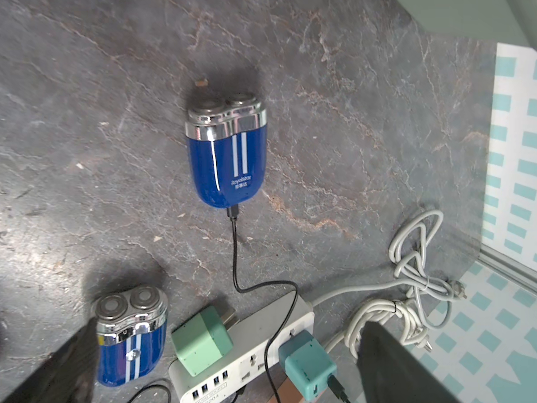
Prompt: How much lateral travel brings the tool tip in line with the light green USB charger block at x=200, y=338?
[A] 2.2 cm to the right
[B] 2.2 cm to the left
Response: [B] 2.2 cm to the left

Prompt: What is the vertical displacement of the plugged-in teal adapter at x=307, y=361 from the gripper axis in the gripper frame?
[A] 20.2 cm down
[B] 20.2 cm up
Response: [A] 20.2 cm down

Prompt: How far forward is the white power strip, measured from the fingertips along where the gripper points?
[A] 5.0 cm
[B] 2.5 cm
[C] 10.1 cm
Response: [C] 10.1 cm

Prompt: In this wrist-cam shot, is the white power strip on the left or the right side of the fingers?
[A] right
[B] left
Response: [B] left

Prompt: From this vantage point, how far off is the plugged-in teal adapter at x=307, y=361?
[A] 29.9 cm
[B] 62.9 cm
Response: [A] 29.9 cm

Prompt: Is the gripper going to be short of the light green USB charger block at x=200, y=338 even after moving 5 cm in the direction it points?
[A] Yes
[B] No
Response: [A] Yes

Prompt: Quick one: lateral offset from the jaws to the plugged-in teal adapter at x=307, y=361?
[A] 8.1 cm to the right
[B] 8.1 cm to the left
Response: [A] 8.1 cm to the right

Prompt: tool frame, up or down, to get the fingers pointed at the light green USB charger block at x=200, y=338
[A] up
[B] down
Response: [B] down

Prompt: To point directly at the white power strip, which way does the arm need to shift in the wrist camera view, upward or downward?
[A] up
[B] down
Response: [B] down

